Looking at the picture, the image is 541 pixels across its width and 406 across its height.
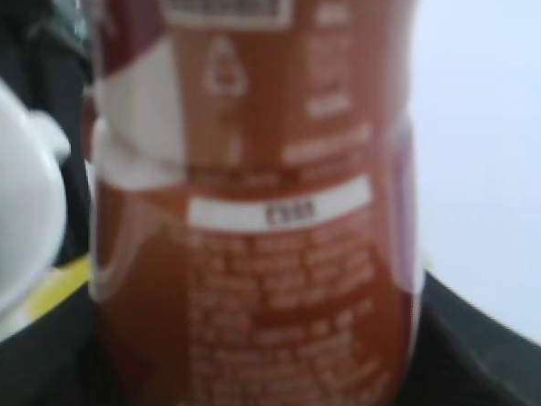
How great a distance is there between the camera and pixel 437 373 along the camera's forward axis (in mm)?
81

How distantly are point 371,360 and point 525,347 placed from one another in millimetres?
25

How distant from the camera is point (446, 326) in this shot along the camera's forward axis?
3.17 inches

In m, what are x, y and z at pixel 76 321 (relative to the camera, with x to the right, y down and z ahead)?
(-0.035, 0.021, 0.081)

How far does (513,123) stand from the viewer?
0.423 m

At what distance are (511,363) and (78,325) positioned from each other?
7.1cm

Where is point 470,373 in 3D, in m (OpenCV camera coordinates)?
(0.030, 0.025, 0.069)

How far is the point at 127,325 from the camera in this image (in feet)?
0.240

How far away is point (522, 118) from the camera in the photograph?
0.421m

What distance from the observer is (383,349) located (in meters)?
0.078

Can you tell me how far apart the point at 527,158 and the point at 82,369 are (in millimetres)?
445

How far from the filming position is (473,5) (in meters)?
0.429

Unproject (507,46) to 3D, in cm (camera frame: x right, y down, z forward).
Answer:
(22.5, -14.8, 42.3)

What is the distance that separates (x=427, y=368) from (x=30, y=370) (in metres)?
0.067

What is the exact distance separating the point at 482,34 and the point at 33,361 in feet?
1.536

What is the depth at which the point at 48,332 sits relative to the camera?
78 millimetres

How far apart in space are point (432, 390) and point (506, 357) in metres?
0.017

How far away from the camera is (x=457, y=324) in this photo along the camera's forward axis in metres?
0.081
